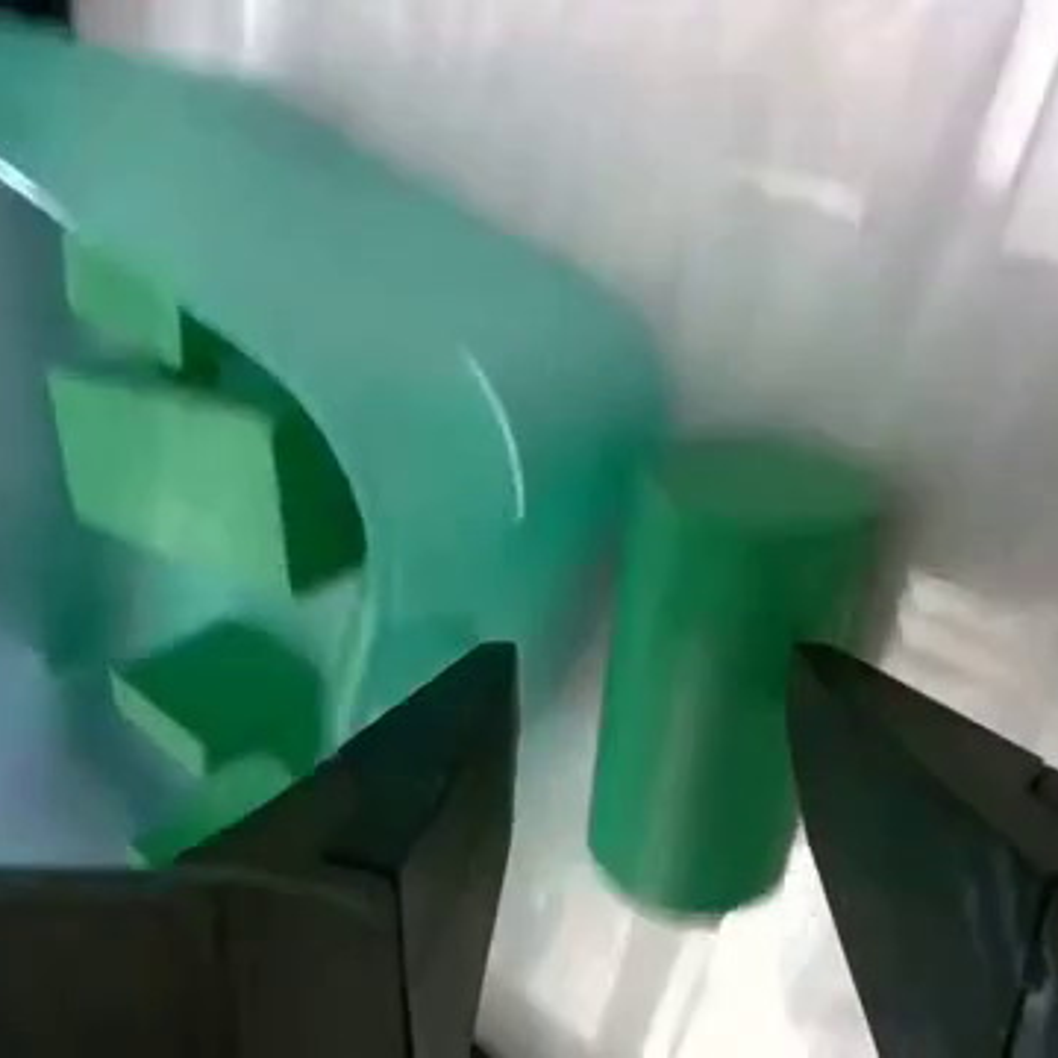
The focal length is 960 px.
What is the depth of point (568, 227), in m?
0.136
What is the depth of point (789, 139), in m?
0.114
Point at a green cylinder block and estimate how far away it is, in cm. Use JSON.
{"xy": [727, 677], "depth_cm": 11.2}
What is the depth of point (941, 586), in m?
0.123
